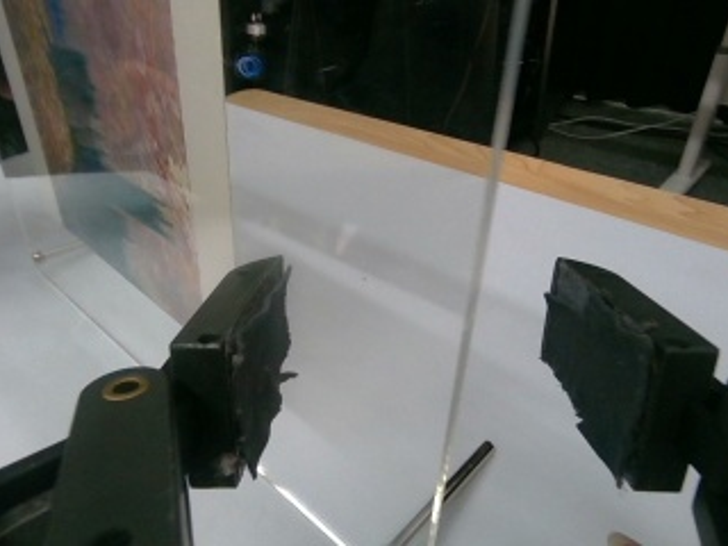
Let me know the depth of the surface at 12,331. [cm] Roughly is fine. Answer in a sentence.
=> It's roughly 30 cm from the lens.
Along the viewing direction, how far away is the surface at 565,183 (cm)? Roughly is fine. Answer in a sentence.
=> The depth is 41 cm.
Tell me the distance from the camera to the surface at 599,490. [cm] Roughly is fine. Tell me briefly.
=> Close to 19 cm.
